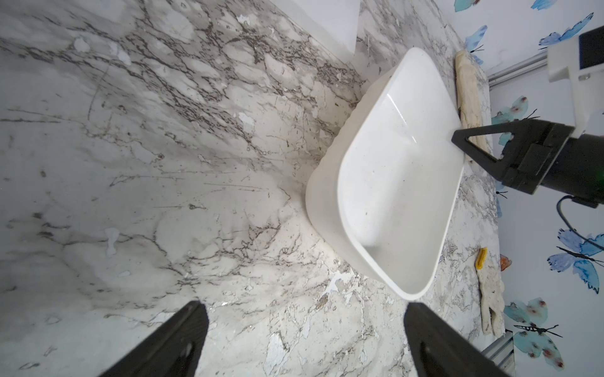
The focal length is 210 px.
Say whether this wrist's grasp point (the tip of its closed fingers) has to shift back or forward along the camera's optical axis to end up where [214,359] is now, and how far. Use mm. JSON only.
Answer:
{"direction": "forward", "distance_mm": 60}

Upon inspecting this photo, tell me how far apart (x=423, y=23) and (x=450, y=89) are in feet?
0.473

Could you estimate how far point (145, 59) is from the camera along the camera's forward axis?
0.145 meters

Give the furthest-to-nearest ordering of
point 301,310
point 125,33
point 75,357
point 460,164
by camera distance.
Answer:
point 460,164, point 301,310, point 125,33, point 75,357

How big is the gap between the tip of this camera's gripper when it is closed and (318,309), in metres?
0.134

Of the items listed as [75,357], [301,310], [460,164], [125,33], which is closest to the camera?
[75,357]

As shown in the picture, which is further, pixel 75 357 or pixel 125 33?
pixel 125 33

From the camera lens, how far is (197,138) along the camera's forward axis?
0.527 ft

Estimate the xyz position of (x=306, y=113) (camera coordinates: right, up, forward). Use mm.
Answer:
(3, 79, 225)

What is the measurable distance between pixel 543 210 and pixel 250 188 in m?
0.805

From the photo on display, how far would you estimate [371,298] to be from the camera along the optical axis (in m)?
0.262

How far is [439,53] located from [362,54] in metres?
0.282

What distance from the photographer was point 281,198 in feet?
0.652

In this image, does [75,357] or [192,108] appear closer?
[75,357]

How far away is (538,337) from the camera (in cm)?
55.5

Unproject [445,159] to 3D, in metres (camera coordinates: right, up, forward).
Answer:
(0.189, 0.042, 0.283)

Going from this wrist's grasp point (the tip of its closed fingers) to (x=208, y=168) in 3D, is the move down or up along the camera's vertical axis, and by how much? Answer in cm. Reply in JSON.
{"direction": "up", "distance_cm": 6.8}

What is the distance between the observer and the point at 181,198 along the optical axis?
0.497 ft

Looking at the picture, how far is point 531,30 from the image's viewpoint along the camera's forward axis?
1.777ft

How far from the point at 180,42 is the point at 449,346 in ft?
0.743

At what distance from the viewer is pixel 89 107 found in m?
0.127

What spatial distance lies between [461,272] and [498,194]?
1.294 ft

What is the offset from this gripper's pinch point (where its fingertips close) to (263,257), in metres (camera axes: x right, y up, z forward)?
(-0.036, -0.003, 0.089)

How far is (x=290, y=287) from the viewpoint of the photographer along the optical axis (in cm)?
19.7

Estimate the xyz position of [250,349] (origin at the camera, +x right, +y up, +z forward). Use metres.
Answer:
(-0.044, -0.119, 0.171)

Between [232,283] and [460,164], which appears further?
[460,164]

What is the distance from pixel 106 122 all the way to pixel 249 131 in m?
0.093
